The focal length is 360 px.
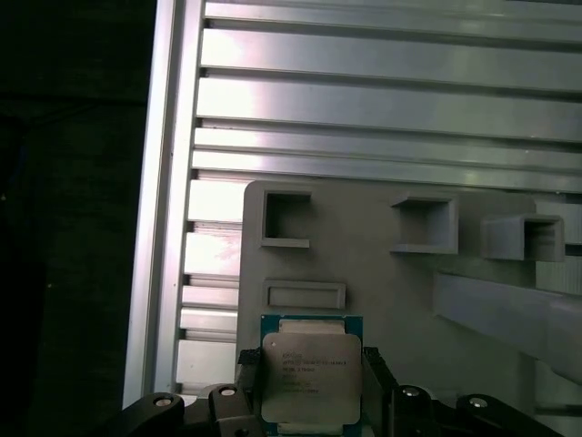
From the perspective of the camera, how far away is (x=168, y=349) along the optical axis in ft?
0.871

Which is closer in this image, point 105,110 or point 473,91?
point 473,91

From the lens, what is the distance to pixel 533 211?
0.881ft

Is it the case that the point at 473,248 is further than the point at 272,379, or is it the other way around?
the point at 473,248

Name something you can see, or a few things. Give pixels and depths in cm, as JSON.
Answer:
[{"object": "cpu", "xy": [310, 376], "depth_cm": 15.1}, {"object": "grey tray", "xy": [390, 273], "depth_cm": 26.2}]

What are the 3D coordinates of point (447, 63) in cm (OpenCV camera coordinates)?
(12.4, -12.4, 28.0)

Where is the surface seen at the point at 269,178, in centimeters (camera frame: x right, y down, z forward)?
(-1.5, -3.3, 27.6)

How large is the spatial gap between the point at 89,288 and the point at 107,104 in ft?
1.828

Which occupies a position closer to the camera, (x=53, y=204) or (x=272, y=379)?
(x=272, y=379)

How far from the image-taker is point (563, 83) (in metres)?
0.279

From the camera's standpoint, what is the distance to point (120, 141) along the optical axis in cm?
111.3

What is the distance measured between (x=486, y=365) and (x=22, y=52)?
1.468m

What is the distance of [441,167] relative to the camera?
275mm

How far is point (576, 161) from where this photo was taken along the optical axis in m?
0.275

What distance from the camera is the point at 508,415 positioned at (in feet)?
0.328

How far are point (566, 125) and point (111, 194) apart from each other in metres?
1.123

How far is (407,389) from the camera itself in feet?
0.367

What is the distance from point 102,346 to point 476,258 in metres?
1.120
